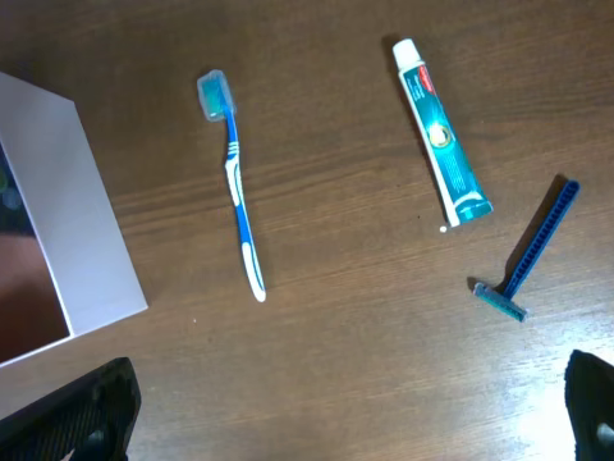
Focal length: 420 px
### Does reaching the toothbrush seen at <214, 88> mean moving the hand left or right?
left

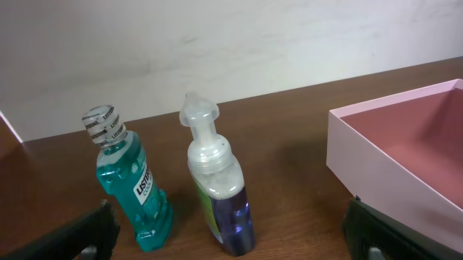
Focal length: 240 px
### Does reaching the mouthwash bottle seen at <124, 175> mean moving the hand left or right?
left

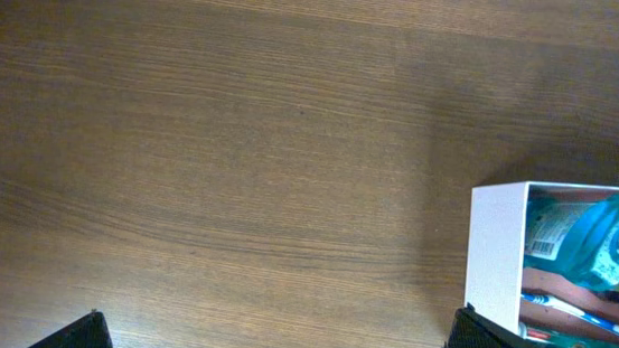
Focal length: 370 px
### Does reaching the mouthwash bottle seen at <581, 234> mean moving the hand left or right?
right

